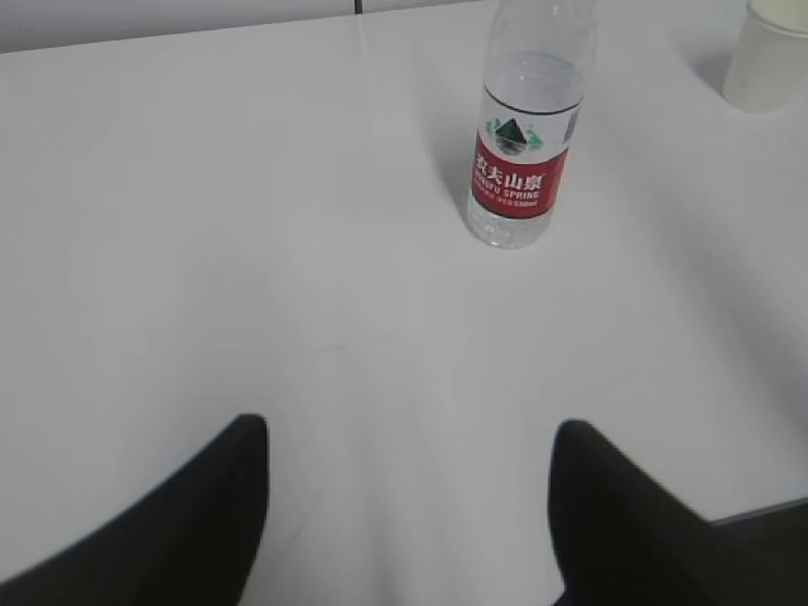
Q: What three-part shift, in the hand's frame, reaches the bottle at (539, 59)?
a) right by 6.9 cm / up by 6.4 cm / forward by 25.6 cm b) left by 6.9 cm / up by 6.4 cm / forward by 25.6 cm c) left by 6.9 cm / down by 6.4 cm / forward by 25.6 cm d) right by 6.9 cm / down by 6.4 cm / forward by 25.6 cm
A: a
